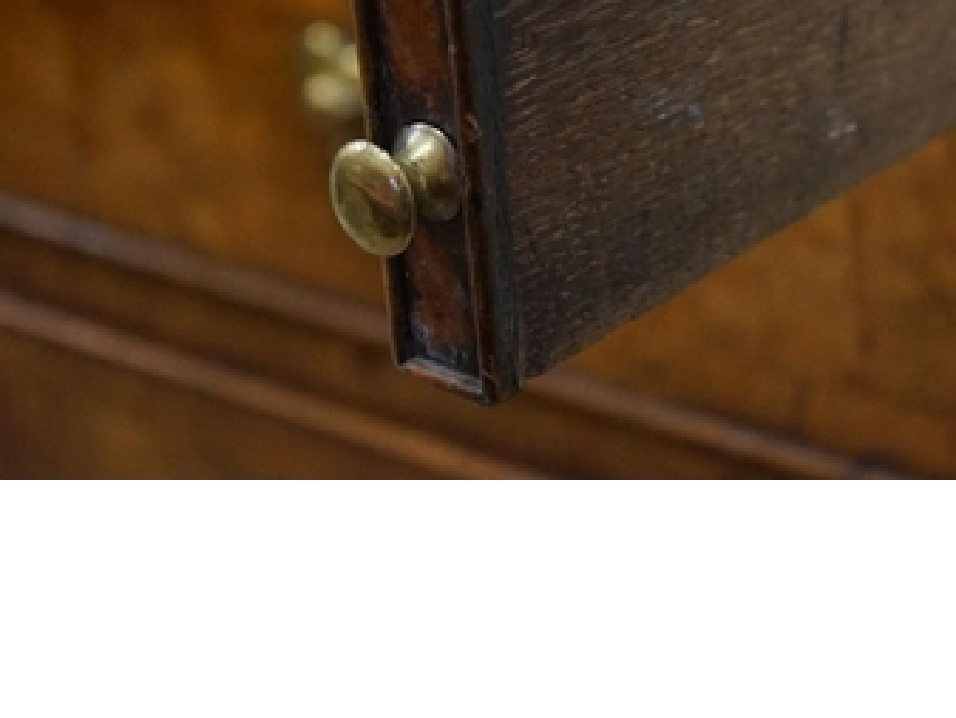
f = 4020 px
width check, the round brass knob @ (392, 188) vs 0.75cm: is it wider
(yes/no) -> yes
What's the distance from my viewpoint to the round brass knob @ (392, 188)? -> roughly 66.3cm
